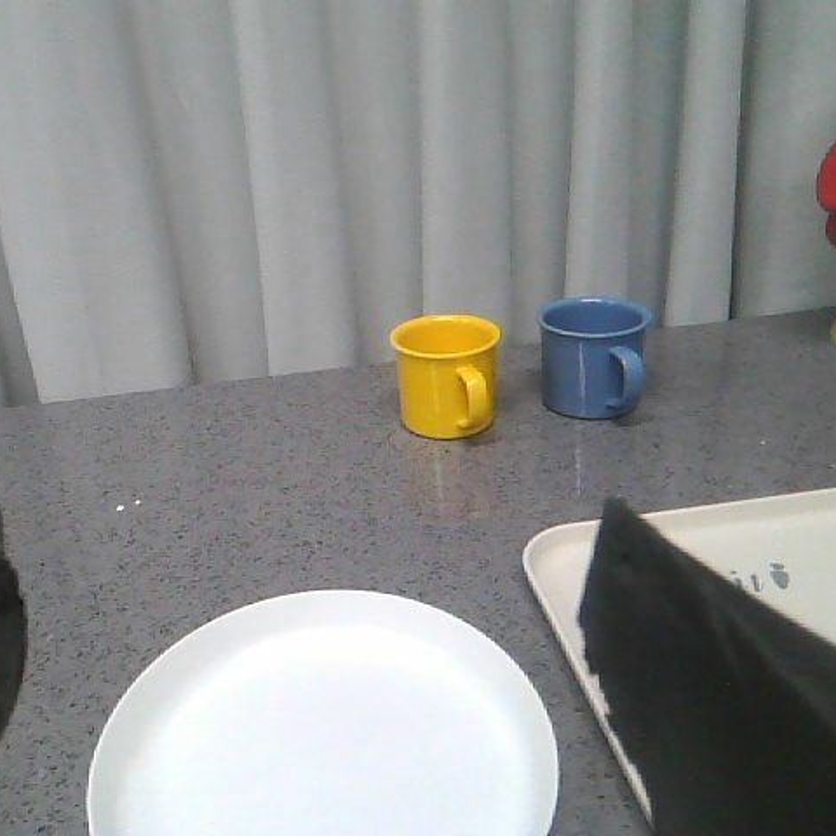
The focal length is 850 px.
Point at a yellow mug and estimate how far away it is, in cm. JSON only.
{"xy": [460, 399], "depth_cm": 58.5}
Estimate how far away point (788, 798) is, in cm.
6.9
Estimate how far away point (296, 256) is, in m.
0.69
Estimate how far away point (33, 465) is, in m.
0.63
